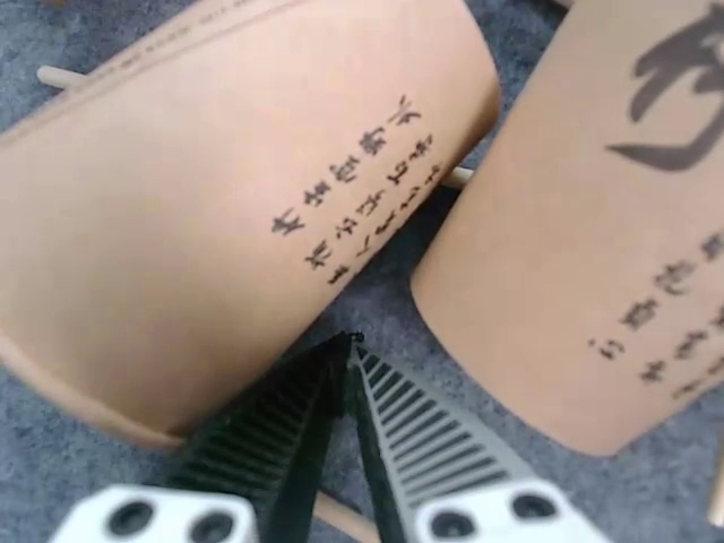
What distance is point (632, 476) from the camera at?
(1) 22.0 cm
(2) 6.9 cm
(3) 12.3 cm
(3) 12.3 cm
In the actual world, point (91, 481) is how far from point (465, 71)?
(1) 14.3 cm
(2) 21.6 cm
(1) 14.3 cm
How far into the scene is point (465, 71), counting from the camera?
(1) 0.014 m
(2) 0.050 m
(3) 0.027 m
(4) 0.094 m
(4) 0.094 m
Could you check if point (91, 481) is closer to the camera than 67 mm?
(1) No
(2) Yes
(1) No
